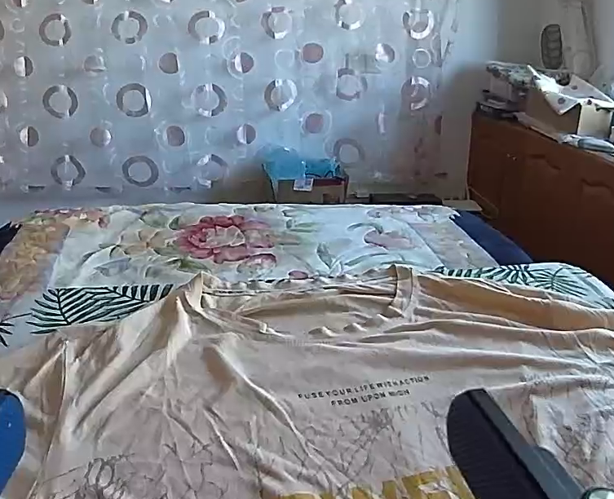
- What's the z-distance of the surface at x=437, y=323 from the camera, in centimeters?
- 44.9 centimeters
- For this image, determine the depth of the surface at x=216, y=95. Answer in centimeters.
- 205.7 centimeters
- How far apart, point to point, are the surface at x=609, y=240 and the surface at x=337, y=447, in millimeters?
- 1596 millimeters
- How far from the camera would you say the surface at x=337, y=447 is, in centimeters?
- 31.3 centimeters
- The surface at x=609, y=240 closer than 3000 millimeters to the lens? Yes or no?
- yes
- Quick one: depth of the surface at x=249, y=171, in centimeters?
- 220.6 centimeters
